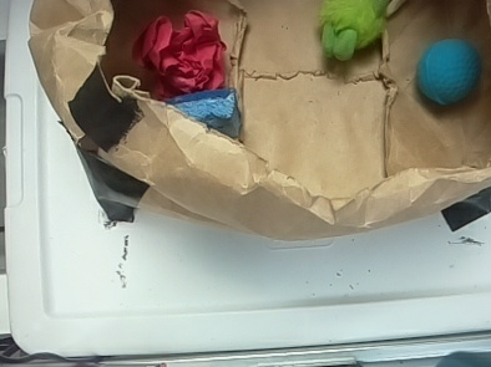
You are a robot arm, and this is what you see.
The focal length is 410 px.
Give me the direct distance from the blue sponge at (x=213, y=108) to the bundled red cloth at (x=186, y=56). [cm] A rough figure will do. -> Estimated: 4 centimeters.
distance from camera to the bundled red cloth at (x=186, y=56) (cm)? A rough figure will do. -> I'd estimate 25 centimeters.
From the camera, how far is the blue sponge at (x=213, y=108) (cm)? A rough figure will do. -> I'd estimate 25 centimeters.
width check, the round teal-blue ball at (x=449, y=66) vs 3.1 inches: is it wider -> no
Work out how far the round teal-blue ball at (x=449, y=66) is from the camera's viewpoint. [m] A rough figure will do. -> It's 0.26 meters away.
